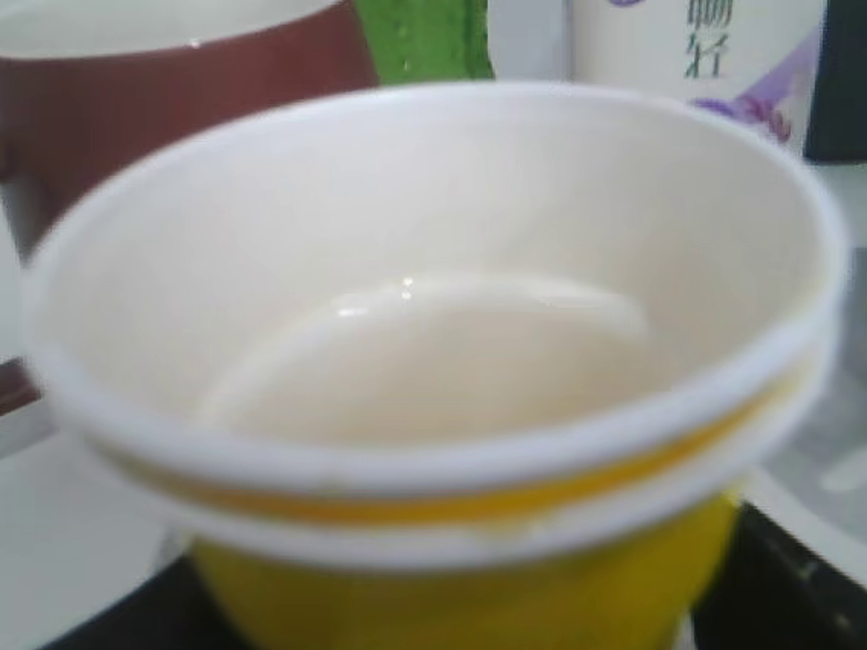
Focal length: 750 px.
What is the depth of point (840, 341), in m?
0.185
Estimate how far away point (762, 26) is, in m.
0.158
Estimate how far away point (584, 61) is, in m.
0.170
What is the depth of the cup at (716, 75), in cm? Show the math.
Actual size ≈ 5.3 cm
Edges: (574, 75), (814, 75)
Size in the image = 814 - 574 = 240 px
Depth = focal length * actual size / size in the image = 750 * 5.3 / 240 = 16.6 cm
